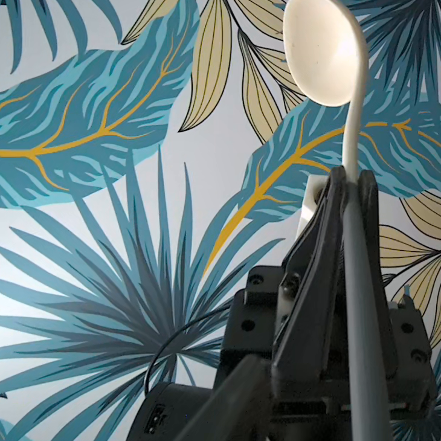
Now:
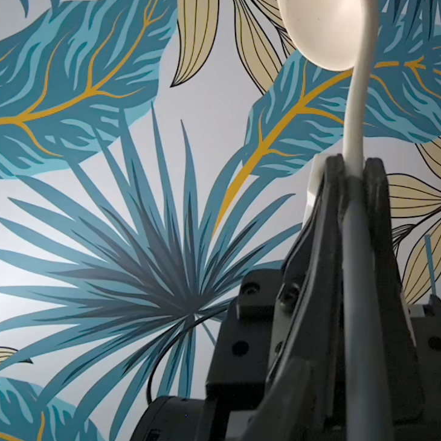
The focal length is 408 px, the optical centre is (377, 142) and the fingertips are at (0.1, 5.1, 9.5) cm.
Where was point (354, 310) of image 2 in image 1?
[354, 280]
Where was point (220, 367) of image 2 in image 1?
[232, 339]
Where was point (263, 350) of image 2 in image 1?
[268, 325]
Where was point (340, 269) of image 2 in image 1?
[341, 250]
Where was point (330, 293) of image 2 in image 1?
[331, 270]
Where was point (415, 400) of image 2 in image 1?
[392, 362]
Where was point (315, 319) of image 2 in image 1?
[318, 289]
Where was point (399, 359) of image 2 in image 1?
[384, 329]
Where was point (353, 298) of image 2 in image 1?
[353, 271]
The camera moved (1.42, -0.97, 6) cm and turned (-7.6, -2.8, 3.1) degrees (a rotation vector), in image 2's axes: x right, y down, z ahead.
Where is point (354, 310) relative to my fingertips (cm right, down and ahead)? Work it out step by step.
Match in image 1: (354, 280)
Lens distortion: small
Corrected for the turn = (354, 280) rotated by (7.6, 2.8, -3.1) degrees = (380, 222)
Parallax in y = 222 - 310 = -88 px
Pixels from centre = 222 - 142 = 80 px
Depth = (focal length * move down - pixels from centre * move ahead) / parallax = (408 * (-0.97) - 80 * 6) / (-88) = (-395.76 - 480) / (-88) = -875.76 / (-88) = 10.0 cm
Right of the camera: about -0.6 cm
Down from the camera: about 3.8 cm
From the fingertips = (right, down, depth) - fingertips = (-0.6, 3.8, 10.0) - (0.1, 5.1, 9.5) = (-0.7, -1.3, 0.5) cm
Would the fingertips close on that exact spot? maybe
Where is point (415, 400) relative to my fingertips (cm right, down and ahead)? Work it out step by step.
Match in image 1: (392, 362)
Lens distortion: small
Corrected for the turn = (392, 362) rotated by (7.6, 2.8, -3.1) degrees = (420, 296)
Parallax in y = 296 - 400 = -104 px
Pixels from centre = 296 - 142 = 154 px
Depth = (focal length * move down - pixels from centre * move ahead) / parallax = (408 * (-0.97) - 154 * 6) / (-104) = (-395.76 - 924) / (-104) = -1319.76 / (-104) = 12.7 cm
Right of the camera: about 1.2 cm
Down from the camera: about 7.5 cm
From the fingertips = (right, down, depth) - fingertips = (1.2, 7.5, 12.7) - (0.1, 5.1, 9.5) = (1.1, 2.4, 3.2) cm
Would the fingertips close on that exact spot? no
